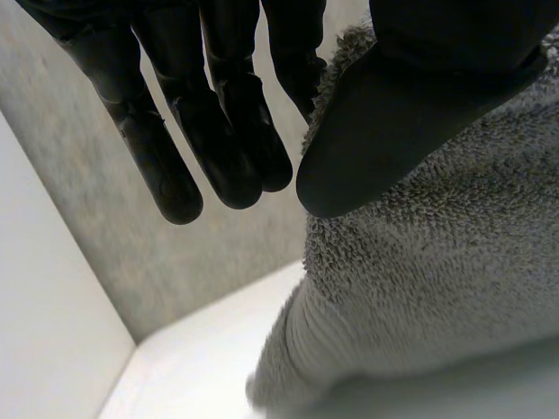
[request] Pixel (222, 261) vs pixel (43, 273): is the first one nearer the camera? Reply YES or NO.
[reply] NO.
[request] Now find how far pixel (252, 269) is from pixel (222, 261). In cm, please.
[reply] 6 centimeters.
[request] In three-dimensional space, how far apart are pixel (43, 273) and pixel (173, 238)? In cm, please.
[reply] 24 centimeters.
[request] Estimate, in the real 3D scene, the distance from pixel (75, 266) to pixel (22, 97). In cm, please.
[reply] 33 centimeters.
[request] How do pixel (252, 269) and pixel (75, 266) compare, which is closer to the camera?
[reply] Pixel (75, 266).
[request] From the camera, how far is pixel (26, 161)? In cm, please.
[reply] 66 centimeters.
